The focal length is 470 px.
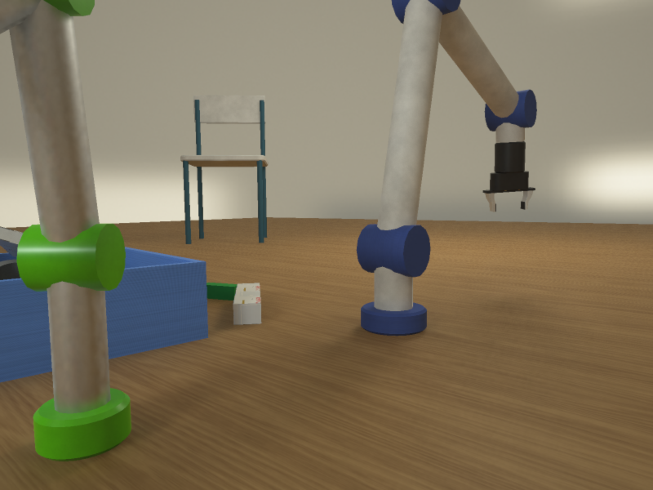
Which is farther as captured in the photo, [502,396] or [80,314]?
[502,396]

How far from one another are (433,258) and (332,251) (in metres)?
0.457

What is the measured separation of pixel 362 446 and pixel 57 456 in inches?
9.82

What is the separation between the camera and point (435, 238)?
8.749 feet

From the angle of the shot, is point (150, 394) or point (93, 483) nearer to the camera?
point (93, 483)

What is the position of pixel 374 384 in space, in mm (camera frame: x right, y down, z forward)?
(55, 160, 544)

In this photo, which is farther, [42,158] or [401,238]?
[401,238]

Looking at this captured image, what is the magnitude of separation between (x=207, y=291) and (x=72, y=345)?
65.5cm

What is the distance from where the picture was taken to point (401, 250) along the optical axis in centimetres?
72.1

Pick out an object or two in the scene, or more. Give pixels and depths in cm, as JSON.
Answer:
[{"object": "box", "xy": [247, 305], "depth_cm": 81.4}, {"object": "block", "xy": [221, 291], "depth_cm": 102.9}]

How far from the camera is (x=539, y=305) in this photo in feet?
3.112

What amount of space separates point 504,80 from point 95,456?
0.969 m

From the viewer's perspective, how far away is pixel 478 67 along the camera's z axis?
93.1 cm

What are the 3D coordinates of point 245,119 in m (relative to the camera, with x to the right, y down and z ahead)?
(-0.485, -0.748, 2.827)

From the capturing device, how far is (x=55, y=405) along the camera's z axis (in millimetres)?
402

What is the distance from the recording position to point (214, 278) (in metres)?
1.321

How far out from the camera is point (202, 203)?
9.351ft

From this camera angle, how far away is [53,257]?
1.237ft
